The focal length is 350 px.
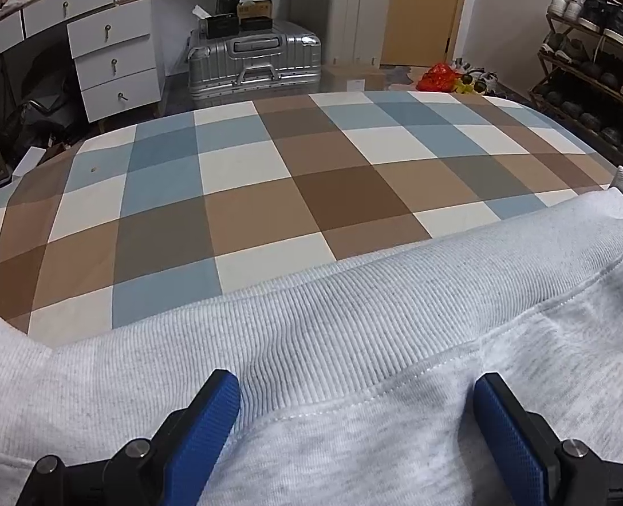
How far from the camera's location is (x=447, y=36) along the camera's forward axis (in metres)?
1.716

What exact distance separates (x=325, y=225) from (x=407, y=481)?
0.549ft

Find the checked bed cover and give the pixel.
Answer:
(271, 182)

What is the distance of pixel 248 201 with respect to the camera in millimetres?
244

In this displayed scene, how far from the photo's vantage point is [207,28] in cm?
107.3

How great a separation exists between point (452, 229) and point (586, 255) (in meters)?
0.096

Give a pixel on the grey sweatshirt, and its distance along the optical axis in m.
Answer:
(357, 497), 0.077 m

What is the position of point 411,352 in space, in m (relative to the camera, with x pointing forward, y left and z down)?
(0.102, -0.030, 0.030)

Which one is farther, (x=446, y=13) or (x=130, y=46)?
(x=446, y=13)

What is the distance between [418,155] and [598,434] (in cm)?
25.9

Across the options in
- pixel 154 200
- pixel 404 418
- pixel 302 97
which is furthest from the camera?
pixel 302 97

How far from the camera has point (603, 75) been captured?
84.4 cm

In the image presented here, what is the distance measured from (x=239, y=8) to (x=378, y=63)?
0.637 m

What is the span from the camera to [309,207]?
0.784 feet

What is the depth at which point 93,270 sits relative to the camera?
19.6cm

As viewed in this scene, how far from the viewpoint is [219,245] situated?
0.212 metres

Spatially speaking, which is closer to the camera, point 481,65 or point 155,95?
point 155,95

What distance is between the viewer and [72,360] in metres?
0.112

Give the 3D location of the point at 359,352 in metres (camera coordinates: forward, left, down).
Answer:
(0.104, -0.014, 0.030)
